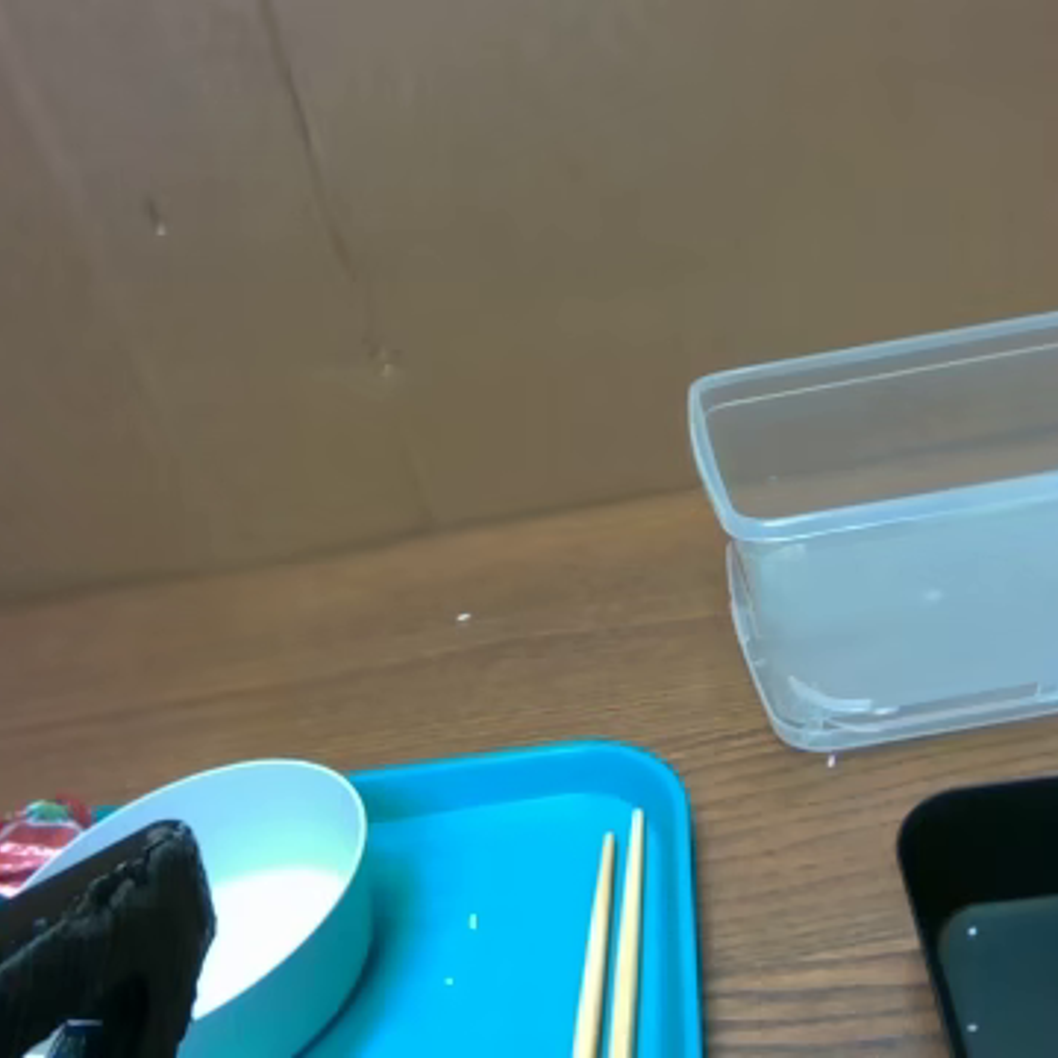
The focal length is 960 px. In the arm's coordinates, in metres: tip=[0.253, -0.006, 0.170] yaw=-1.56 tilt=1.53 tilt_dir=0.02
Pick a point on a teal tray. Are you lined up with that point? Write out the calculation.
Teal tray: pixel (495, 821)
Going straight down, the gripper lands: below the image
Offset right in the image: about -0.099 m
Offset up in the image: about 0.211 m
Image right, in the arm's axes = (cos(yaw), sin(yaw)) = (cos(-1.56), sin(-1.56)) = (0.011, -1.000)
Image up, in the arm's axes = (-sin(yaw), cos(yaw)) = (1.000, 0.011)
Move = offset right * image right + offset up * image up = -0.099 * (0.011, -1.000) + 0.211 * (1.000, 0.011) = (0.210, 0.101) m
New position = tip + move = (0.253, -0.006) + (0.210, 0.101) = (0.463, 0.095) m
Distance to move = sqrt(0.210^2 + 0.101^2) = 0.233 m
Lined up (within 0.02 m)? 0.233 >= 0.02, so no
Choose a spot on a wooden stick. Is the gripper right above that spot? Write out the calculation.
Wooden stick: pixel (603, 871)
Going straight down, the gripper lands: below the image
Offset right in the image: about -0.052 m
Offset up in the image: about 0.175 m
Image right, in the arm's axes = (cos(yaw), sin(yaw)) = (cos(-1.56), sin(-1.56)) = (0.011, -1.000)
Image up, in the arm's axes = (-sin(yaw), cos(yaw)) = (1.000, 0.011)
Move = offset right * image right + offset up * image up = -0.052 * (0.011, -1.000) + 0.175 * (1.000, 0.011) = (0.174, 0.054) m
New position = tip + move = (0.253, -0.006) + (0.174, 0.054) = (0.427, 0.048) m
Distance to move = sqrt(0.174^2 + 0.054^2) = 0.182 m
Lined up (within 0.02 m)? 0.182 >= 0.02, so no
